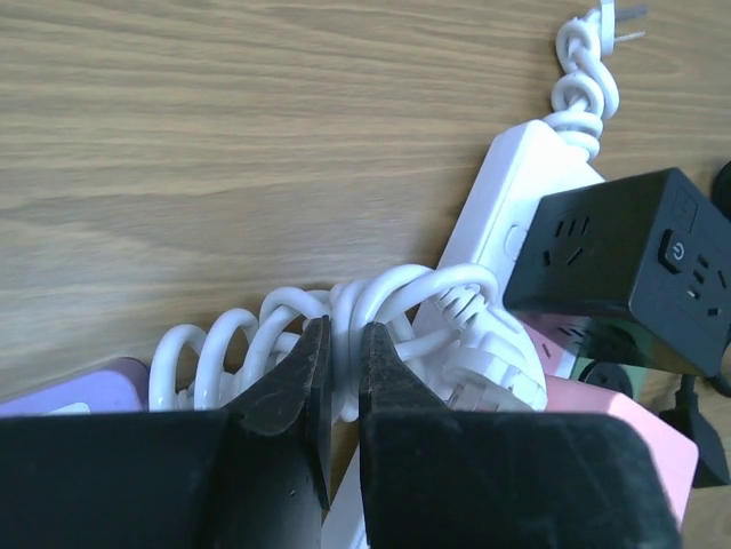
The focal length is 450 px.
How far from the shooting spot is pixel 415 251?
221 mm

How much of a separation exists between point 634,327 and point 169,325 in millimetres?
174

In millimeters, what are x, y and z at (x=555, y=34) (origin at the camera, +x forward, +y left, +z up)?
(264, -111, 146)

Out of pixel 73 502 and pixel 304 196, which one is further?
pixel 304 196

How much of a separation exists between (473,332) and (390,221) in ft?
0.301

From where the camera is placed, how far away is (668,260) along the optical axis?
5.91 inches

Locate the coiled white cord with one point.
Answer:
[400,287]

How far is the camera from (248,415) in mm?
74

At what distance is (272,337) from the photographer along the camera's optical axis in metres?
0.162

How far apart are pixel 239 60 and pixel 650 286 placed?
188 mm

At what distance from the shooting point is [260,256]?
194mm

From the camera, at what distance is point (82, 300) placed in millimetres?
169

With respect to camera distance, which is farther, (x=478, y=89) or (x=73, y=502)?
(x=478, y=89)

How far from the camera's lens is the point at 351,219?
21.0 cm

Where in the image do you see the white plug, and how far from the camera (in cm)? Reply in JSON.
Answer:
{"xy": [611, 17], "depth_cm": 25.2}

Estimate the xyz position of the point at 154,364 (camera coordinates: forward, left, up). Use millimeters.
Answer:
(159, 77, -30)

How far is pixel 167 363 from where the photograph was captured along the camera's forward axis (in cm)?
16.0

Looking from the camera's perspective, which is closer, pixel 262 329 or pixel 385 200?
pixel 262 329

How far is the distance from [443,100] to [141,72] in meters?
0.142
